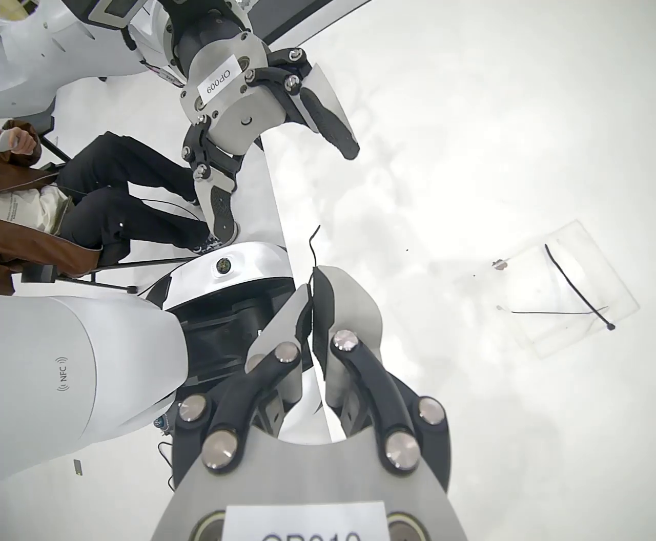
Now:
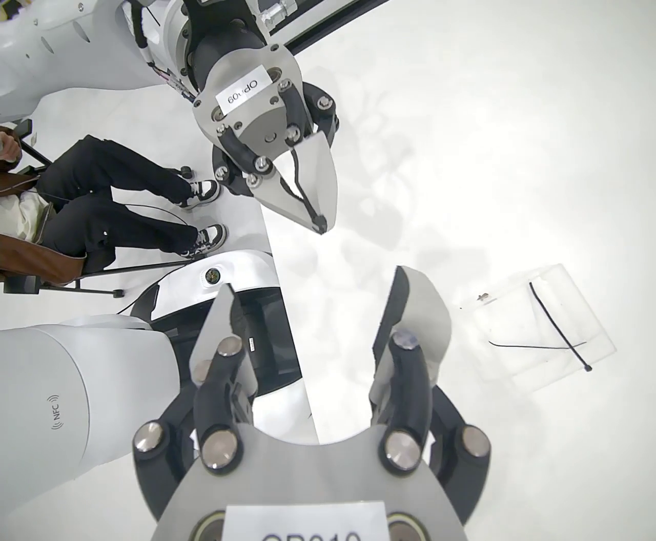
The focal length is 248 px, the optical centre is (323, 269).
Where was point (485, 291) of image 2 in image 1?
[498, 257]
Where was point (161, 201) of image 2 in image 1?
[176, 198]
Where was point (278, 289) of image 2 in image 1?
[290, 279]
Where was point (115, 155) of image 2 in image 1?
[132, 151]
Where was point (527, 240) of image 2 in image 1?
[542, 203]
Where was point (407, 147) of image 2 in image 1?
[417, 117]
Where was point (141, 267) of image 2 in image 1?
[154, 262]
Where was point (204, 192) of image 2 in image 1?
hidden
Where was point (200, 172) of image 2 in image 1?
hidden
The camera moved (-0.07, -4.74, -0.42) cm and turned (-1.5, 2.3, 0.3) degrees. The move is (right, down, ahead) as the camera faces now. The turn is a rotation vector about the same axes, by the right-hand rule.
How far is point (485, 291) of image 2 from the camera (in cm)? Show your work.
Match in image 1: (498, 257)
Lens distortion: too large to triangulate
Estimated depth ≈ 27.3 cm
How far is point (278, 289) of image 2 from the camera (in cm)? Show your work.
Match in image 1: (290, 279)
Lens distortion: small
Corrected for the turn = (290, 279) rotated by (1.5, -2.3, -0.3) degrees = (280, 273)
Parallax in y = 273 - 289 = -16 px
Pixels from centre = 273 - 269 = 4 px
Depth = (focal length * move down - pixels from centre * move ahead) / parallax = (248 * (-4.74) - 4 * (-0.42)) / (-16) = (-1175.52 - (-1.68)) / (-16) = -1173.84 / (-16) = 73.4 cm
